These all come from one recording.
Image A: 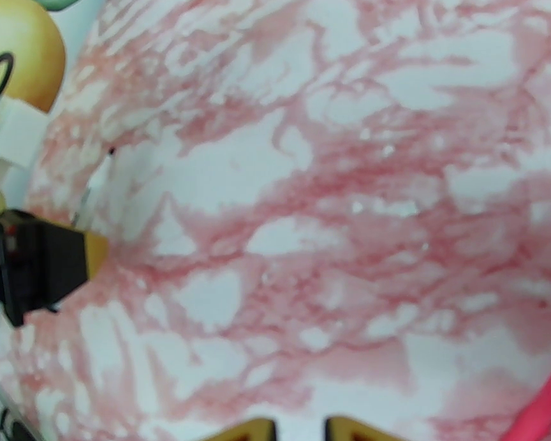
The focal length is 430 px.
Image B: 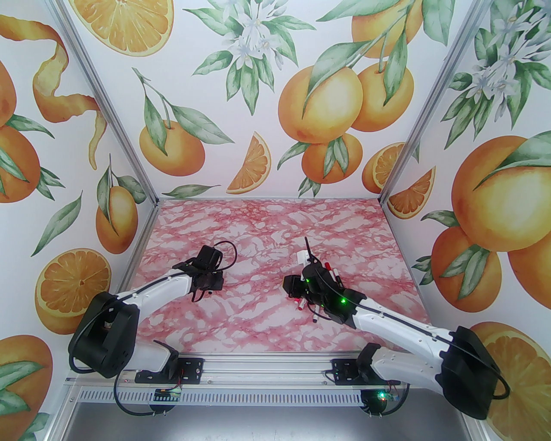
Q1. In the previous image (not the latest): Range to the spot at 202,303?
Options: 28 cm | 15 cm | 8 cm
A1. 28 cm

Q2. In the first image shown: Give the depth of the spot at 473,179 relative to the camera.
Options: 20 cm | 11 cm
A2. 20 cm

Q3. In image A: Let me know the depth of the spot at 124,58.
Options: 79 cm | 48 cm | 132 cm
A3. 48 cm

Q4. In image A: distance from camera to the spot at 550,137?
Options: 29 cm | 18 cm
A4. 18 cm

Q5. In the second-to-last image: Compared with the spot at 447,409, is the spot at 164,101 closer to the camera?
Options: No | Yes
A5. No

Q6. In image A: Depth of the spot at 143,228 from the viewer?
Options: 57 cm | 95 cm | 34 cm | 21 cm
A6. 34 cm

